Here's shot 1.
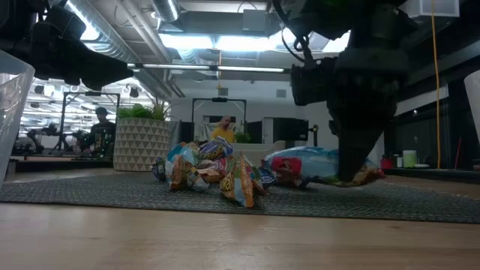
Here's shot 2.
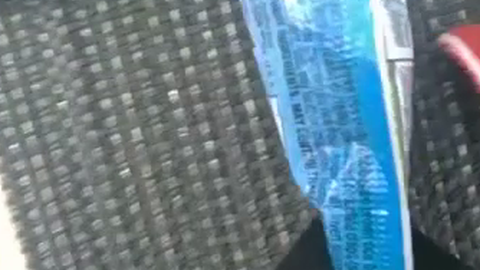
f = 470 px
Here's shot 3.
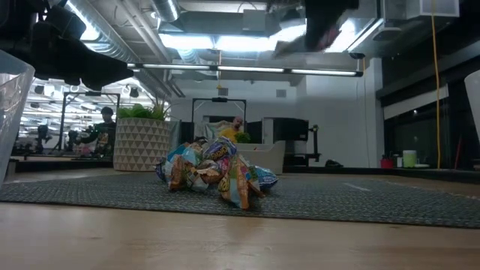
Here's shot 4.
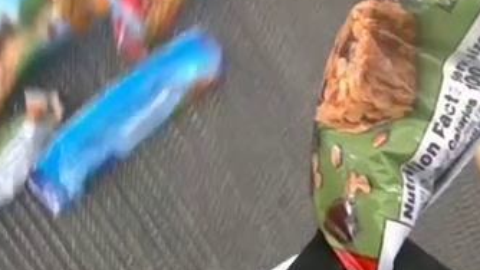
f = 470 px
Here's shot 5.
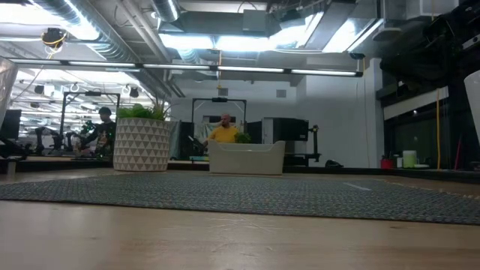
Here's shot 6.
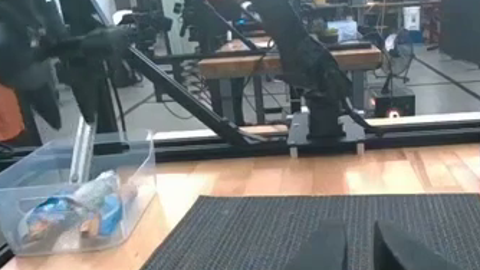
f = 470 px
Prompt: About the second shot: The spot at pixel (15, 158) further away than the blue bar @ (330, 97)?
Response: yes

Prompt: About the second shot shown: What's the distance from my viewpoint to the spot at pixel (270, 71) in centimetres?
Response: approx. 8.1 centimeters

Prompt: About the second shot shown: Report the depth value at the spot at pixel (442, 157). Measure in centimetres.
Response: approx. 11.4 centimeters

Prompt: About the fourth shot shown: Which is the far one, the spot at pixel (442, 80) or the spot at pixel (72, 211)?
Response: the spot at pixel (72, 211)

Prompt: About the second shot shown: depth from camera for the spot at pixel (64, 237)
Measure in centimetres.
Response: approx. 16.2 centimeters

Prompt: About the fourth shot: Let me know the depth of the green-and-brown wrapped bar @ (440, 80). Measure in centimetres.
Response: approx. 8.3 centimeters

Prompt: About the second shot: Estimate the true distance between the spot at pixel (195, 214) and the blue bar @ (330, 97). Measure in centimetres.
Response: approx. 7.9 centimeters

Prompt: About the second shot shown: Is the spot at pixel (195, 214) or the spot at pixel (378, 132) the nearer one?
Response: the spot at pixel (378, 132)

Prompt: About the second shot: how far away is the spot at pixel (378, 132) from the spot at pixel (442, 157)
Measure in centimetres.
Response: approx. 5.1 centimeters

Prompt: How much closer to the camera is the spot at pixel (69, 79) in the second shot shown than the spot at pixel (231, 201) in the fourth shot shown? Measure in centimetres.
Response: 15.5 centimeters

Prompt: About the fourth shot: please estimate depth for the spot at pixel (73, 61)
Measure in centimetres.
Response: approx. 30.8 centimeters

